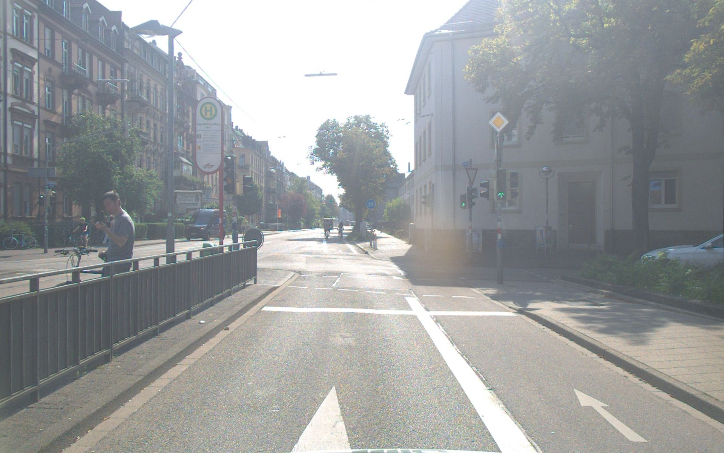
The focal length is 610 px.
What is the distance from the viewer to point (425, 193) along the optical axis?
3581 cm

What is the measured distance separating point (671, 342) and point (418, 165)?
32.3m

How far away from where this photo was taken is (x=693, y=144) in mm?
25465

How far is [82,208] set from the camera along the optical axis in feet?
160

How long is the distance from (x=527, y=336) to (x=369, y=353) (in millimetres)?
2682

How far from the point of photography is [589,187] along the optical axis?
2838 centimetres

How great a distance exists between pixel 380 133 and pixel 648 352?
64094mm

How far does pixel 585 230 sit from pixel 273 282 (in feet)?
59.4

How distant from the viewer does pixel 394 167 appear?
69.8 meters

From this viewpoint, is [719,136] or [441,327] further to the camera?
[719,136]

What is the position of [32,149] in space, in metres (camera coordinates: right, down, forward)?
(-22.69, -4.72, 41.20)

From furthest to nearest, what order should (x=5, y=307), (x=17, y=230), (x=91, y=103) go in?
(x=91, y=103) → (x=17, y=230) → (x=5, y=307)

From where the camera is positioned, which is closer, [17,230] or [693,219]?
[693,219]

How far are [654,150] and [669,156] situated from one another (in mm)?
646

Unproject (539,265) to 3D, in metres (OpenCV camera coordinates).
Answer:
(6.58, 1.55, 23.35)

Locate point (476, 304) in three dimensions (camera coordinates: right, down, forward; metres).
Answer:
(2.21, 1.59, 12.47)

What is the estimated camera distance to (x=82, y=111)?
161 feet

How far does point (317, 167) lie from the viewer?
72.3 metres

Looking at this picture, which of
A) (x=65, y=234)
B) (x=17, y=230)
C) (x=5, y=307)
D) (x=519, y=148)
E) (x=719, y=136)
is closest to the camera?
(x=5, y=307)

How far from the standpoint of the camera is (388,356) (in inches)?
287

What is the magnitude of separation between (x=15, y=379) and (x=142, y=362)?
6.13 ft

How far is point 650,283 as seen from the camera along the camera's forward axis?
41.9ft

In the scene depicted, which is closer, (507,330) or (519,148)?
(507,330)
